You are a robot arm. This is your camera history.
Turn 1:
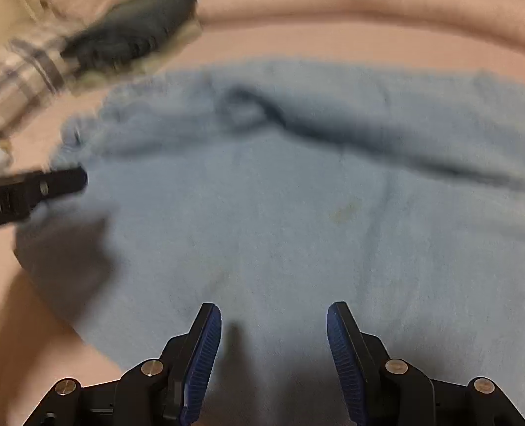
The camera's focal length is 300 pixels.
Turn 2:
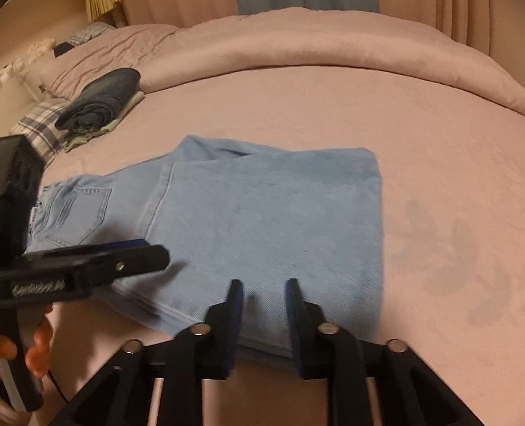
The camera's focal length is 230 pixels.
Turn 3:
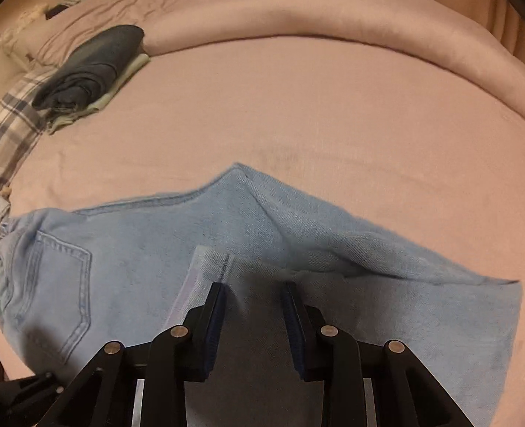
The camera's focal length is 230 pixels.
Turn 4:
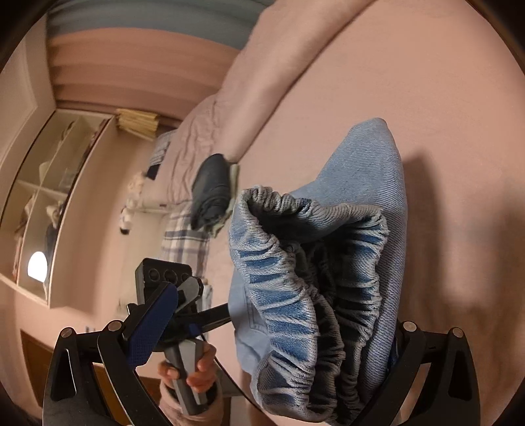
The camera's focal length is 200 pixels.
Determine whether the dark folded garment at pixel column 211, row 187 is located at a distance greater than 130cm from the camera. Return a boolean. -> False
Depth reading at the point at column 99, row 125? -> Approximately 105.4cm.
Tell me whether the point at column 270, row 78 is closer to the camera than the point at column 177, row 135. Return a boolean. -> True
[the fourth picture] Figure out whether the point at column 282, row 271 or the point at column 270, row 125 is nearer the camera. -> The point at column 282, row 271.
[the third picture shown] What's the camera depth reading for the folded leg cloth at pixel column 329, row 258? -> Approximately 11.0cm.
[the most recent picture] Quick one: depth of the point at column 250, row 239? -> Approximately 6.9cm.
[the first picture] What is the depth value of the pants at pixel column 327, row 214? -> Approximately 16.3cm.
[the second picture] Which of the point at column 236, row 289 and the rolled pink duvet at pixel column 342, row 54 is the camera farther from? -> The rolled pink duvet at pixel column 342, row 54.
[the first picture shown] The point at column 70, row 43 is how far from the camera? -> Approximately 40.5cm.
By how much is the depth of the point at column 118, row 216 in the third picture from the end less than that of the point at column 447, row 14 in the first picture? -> 10.1cm.
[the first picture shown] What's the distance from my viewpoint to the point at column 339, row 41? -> Approximately 34.0cm.
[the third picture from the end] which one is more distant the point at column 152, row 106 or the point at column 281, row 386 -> The point at column 152, row 106.
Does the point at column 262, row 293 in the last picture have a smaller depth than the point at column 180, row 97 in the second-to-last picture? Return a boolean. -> True
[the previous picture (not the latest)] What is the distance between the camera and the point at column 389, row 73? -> Approximately 21.8cm.
